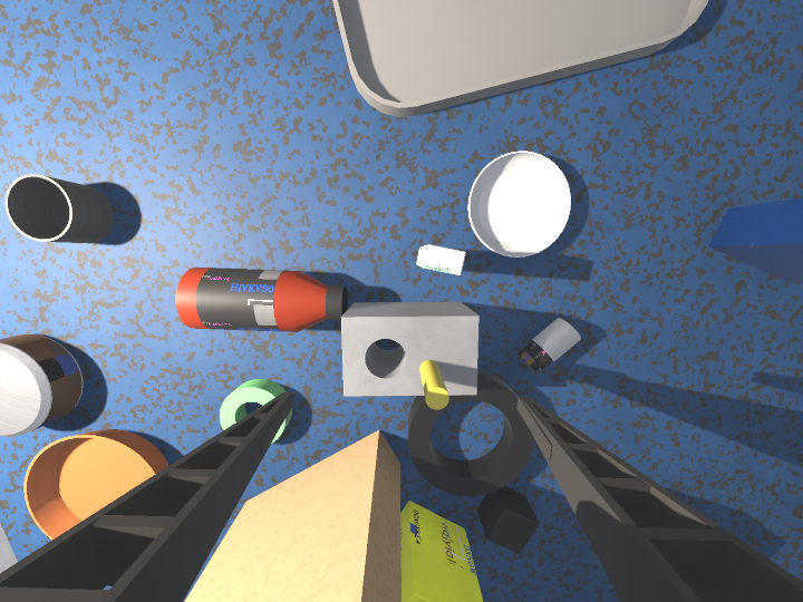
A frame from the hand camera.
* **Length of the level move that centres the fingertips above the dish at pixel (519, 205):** 0.147 metres
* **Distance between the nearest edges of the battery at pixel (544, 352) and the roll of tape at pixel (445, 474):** 0.026 metres
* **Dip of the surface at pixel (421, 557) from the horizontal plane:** 90 degrees
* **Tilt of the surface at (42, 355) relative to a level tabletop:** 90 degrees
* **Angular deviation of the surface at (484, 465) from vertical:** 0 degrees
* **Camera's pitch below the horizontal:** 82 degrees
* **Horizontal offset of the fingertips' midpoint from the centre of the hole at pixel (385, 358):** 0.014 metres
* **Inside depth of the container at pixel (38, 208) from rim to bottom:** 0.030 metres
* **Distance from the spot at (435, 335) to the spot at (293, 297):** 0.111 metres
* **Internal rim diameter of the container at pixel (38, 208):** 0.046 metres
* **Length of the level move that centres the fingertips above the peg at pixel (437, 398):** 0.024 metres
